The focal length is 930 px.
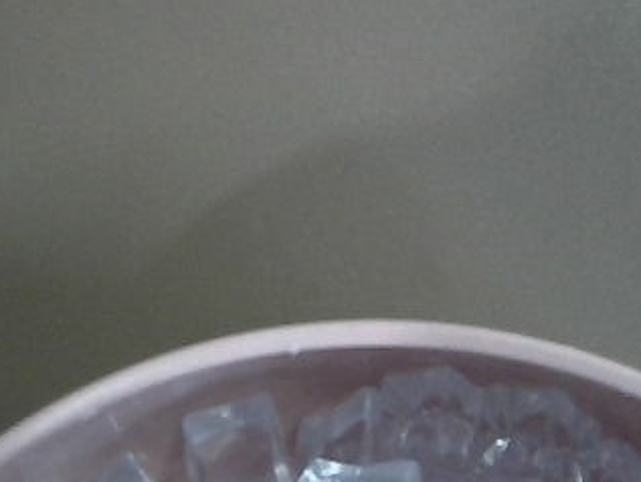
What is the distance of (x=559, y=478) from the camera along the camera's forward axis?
189 millimetres

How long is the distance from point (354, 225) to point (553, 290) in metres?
0.052

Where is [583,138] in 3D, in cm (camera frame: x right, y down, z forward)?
(6.5, -2.5, 23.1)

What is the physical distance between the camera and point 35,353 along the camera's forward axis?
0.236 metres

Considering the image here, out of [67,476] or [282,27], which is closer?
[67,476]

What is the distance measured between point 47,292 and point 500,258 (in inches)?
4.47

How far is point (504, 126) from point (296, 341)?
113 mm

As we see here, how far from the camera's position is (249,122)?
0.232m

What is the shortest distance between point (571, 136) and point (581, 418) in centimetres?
7.6

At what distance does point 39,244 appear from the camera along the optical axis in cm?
23.4

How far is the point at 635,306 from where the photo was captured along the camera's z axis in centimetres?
23.3

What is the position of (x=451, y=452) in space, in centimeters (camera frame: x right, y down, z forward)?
(2.6, 4.2, 19.0)

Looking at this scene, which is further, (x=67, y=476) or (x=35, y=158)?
(x=35, y=158)

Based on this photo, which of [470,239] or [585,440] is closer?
[585,440]

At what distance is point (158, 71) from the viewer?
0.759ft

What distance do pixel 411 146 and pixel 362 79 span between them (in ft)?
0.067

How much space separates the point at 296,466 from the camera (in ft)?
0.641

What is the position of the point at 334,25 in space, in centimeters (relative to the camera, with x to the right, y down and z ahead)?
(0.4, -5.3, 23.0)

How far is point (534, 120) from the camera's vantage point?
230 mm

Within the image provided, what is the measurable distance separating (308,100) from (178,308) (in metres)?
0.061

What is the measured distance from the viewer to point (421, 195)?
232 mm
